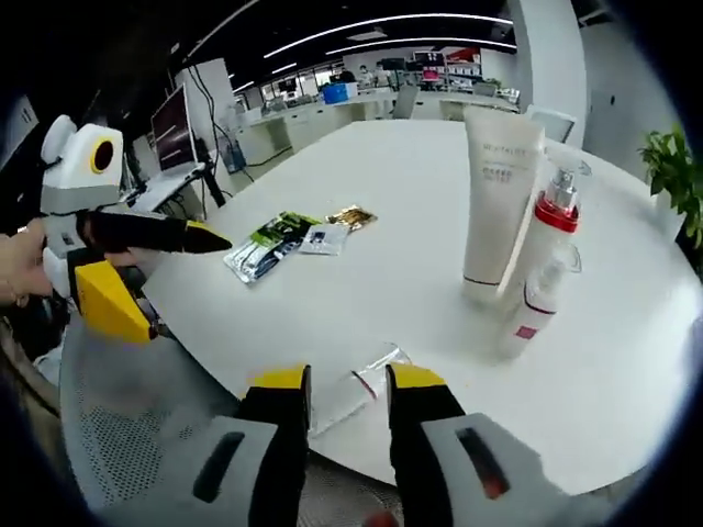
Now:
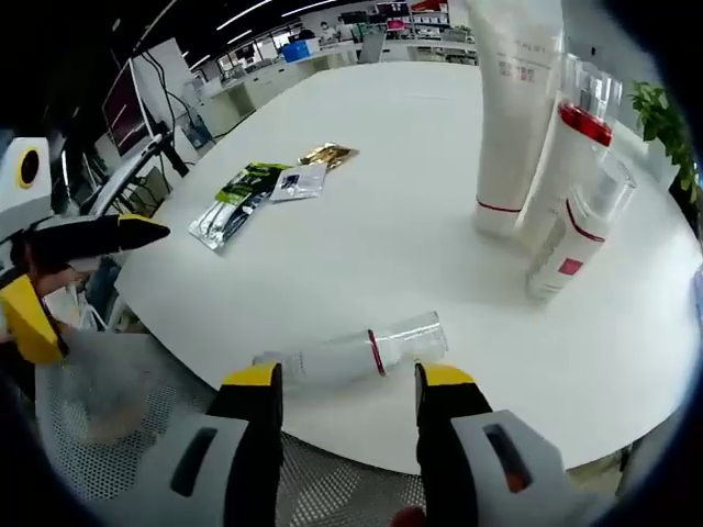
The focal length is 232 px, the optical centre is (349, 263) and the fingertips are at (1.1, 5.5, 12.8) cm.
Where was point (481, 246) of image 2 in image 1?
[465, 310]
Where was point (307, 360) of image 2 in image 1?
[315, 389]
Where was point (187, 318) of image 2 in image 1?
[214, 334]
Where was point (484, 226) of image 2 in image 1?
[469, 295]
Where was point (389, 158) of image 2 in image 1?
[403, 227]
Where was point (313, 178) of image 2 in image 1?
[337, 237]
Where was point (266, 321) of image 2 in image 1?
[284, 349]
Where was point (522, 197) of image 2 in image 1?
[499, 273]
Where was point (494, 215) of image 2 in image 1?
[476, 287]
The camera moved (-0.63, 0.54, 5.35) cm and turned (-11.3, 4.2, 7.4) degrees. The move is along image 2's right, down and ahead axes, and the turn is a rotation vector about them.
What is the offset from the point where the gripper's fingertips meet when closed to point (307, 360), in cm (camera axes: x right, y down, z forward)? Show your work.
Match in image 1: (315, 389)
Lens distortion: too large to triangulate
Depth ≈ 13.3 cm
Right of the camera ≈ -2.6 cm
Down from the camera ≈ 6.0 cm
Offset = (right, down, depth) − fingertips = (-2.6, 6.0, 13.3) − (1.1, 5.5, 12.8) = (-3.7, 0.5, 0.5) cm
Between the fingers? maybe
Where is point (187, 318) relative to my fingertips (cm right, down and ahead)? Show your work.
Match in image 1: (214, 334)
Lens distortion: too large to triangulate
Depth ≈ 19.9 cm
Right of the camera ≈ -17.3 cm
Down from the camera ≈ 5.9 cm
Offset = (right, down, depth) − fingertips = (-17.3, 5.9, 19.9) − (1.1, 5.5, 12.8) = (-18.4, 0.4, 7.1) cm
Between the fingers? no
